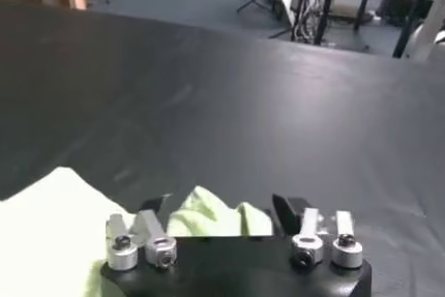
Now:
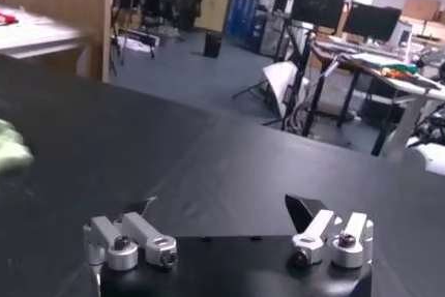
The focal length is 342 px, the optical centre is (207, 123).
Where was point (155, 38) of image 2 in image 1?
out of view
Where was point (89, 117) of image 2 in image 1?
[7, 51]
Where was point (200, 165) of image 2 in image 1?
[151, 99]
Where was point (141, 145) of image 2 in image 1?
[71, 81]
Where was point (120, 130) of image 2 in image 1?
[47, 64]
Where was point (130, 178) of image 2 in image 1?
[42, 132]
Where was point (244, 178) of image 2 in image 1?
[214, 111]
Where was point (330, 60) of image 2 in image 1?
out of view
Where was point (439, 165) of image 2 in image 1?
out of view
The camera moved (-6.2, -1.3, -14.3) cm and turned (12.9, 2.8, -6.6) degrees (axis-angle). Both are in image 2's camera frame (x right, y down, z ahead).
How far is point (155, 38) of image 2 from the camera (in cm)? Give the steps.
Same point in image 1: out of view, so can't triangulate
Depth by eye ≈ 506.2 cm
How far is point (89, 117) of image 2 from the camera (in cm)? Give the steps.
Same point in image 1: (7, 51)
Lens distortion: small
With the camera's turn undone = (7, 51) rotated by (-12.9, -2.8, 6.6) degrees = (-4, 105)
Shift in x = -4 − 89 = -93 px
Pixels from centre = -4 − 207 = -211 px
Depth = (focal length × move right − pixels from centre × move ahead) ÷ shift = (342 × (-6.2) − (-211) × (-14.3)) ÷ (-93) = (-2120.4 − 3017.3) ÷ (-93) = -5137.7 ÷ (-93) = 55.2 cm
